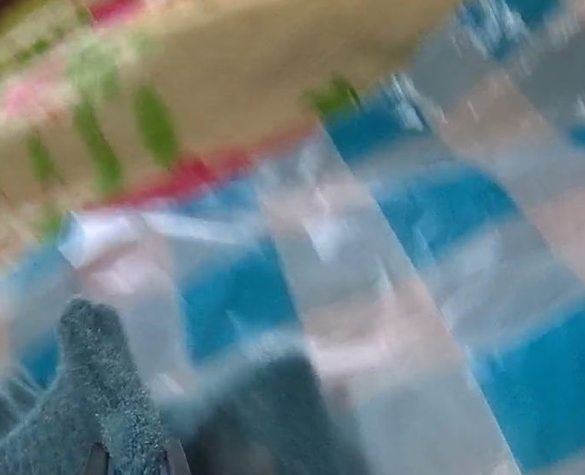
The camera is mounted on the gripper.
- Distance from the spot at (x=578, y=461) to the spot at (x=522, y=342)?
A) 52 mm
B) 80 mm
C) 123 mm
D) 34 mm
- A
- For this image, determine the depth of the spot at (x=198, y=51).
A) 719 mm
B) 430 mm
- B
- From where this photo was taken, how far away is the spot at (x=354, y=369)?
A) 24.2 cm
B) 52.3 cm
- A
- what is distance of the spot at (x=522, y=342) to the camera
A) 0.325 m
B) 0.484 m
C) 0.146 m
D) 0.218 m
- D
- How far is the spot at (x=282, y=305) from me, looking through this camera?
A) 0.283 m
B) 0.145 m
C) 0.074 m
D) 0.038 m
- A
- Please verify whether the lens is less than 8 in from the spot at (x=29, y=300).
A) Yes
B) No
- B
